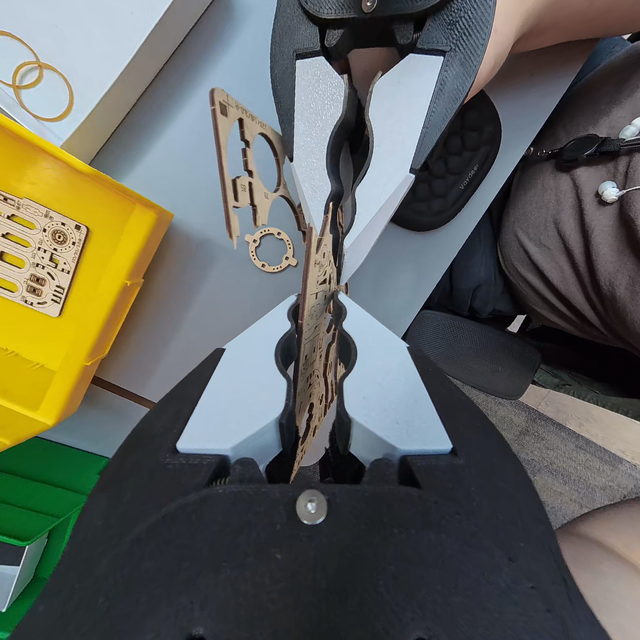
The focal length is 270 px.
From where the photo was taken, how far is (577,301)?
0.319 metres

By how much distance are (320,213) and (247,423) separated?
0.350ft

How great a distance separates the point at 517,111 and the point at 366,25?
0.742ft

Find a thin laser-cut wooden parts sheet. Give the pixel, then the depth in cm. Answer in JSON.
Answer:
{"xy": [315, 363], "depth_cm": 14.3}

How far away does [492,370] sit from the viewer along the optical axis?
0.421 metres

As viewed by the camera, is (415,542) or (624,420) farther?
(624,420)

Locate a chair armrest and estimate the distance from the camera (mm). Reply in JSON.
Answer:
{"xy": [474, 349], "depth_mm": 408}

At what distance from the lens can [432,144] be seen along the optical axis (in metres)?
0.113

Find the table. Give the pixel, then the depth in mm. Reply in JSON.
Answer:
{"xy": [194, 311], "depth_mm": 262}

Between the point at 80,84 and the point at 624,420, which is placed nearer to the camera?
the point at 80,84

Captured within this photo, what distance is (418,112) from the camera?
111mm

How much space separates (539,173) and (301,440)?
1.316 feet

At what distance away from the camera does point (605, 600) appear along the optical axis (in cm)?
12.2

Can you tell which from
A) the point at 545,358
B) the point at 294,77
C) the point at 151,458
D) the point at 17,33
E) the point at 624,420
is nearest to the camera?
the point at 151,458

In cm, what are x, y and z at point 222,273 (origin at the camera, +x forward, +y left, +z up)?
(25.7, 9.4, 4.4)

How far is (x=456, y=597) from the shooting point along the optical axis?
4.0 centimetres

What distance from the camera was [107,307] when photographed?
206 millimetres

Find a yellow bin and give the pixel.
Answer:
[69, 329]

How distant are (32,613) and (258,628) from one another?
0.120 feet

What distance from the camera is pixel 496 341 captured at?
412 mm

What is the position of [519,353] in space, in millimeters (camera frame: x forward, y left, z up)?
(425, -316, -53)
